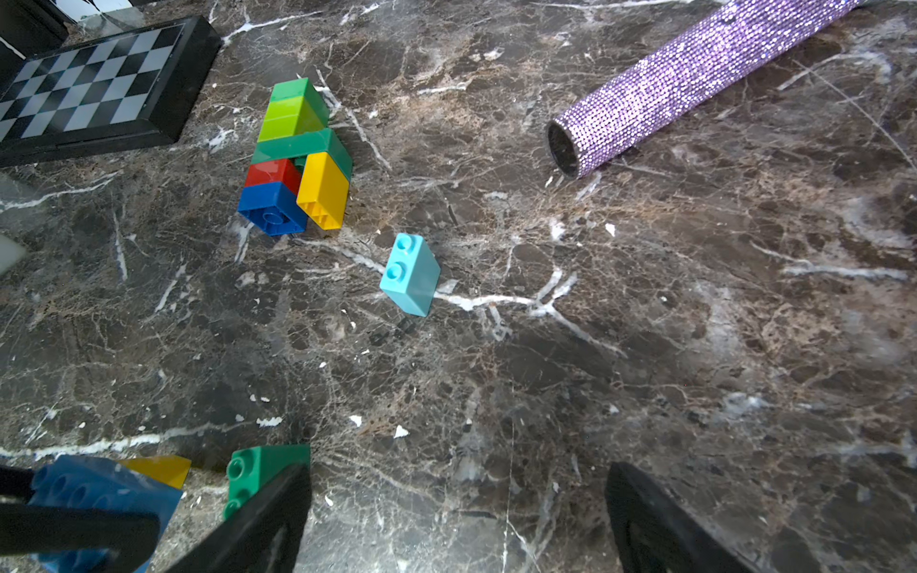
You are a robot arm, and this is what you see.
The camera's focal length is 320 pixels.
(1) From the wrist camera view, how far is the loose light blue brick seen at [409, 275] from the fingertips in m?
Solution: about 0.097 m
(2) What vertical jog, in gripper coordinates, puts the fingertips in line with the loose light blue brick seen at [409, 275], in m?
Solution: up 0.021 m
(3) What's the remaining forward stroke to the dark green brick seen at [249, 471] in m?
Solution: about 0.035 m
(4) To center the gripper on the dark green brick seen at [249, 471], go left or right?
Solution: left
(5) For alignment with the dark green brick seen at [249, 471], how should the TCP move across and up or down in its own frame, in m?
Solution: left 0.095 m and down 0.047 m
